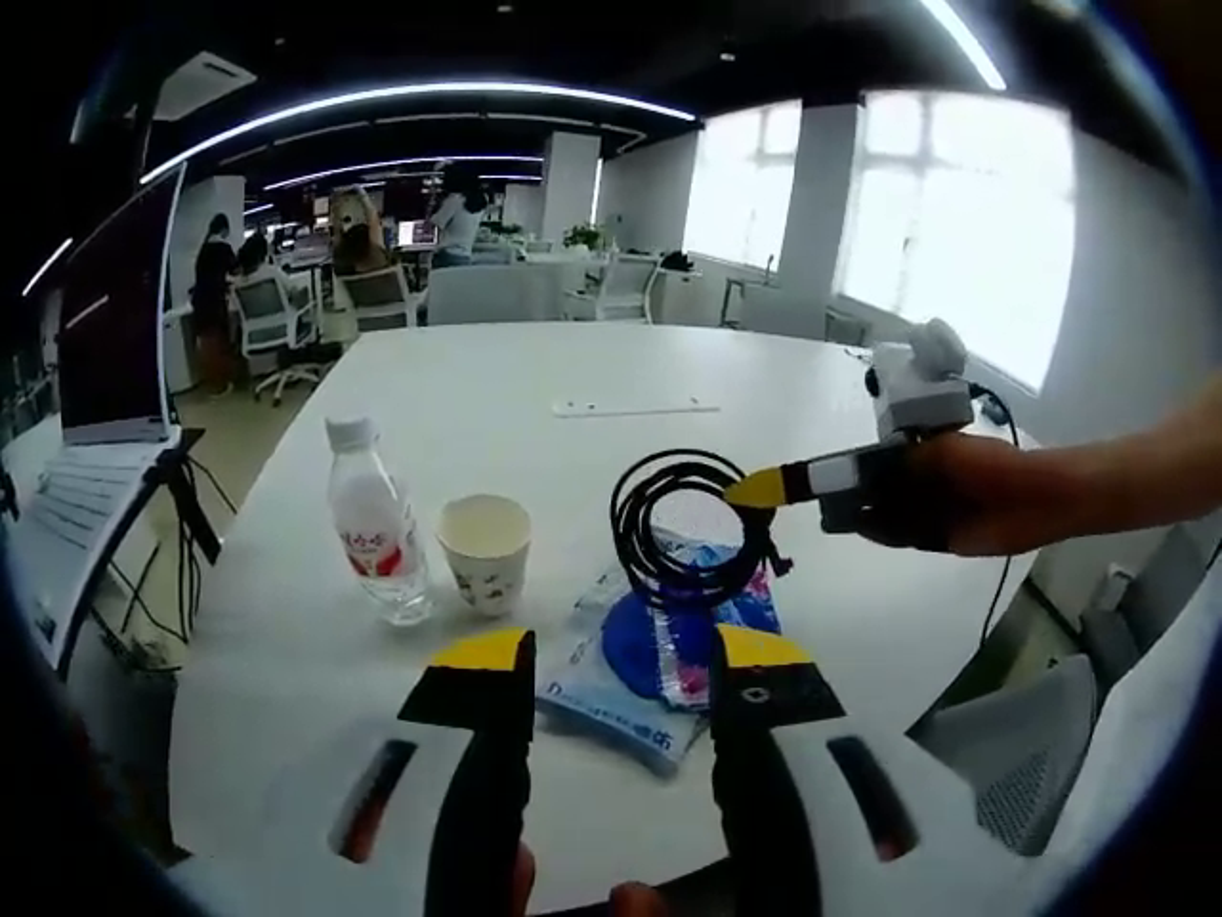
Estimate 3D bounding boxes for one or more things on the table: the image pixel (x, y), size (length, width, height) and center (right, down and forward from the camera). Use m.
- white paper cup: [485, 539], [0.066, 0.059, 0.078], [-0.096, 0.081, 0.292] m

